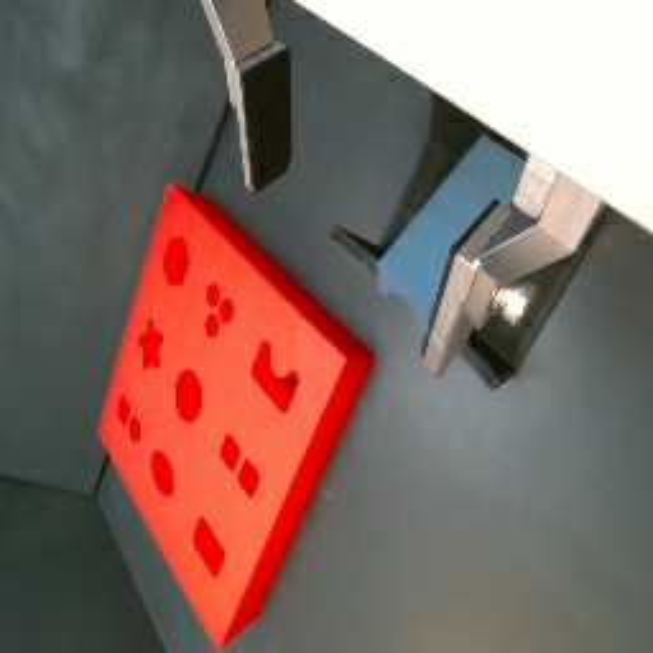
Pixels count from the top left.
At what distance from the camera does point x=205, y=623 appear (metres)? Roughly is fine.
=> roughly 0.35 m
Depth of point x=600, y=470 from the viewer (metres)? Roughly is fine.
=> roughly 0.24 m
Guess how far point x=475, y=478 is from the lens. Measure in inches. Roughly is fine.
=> roughly 11 in
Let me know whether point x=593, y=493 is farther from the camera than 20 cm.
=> yes
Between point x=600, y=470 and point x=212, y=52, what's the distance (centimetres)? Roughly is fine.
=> roughly 41 cm
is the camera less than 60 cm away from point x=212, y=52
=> yes
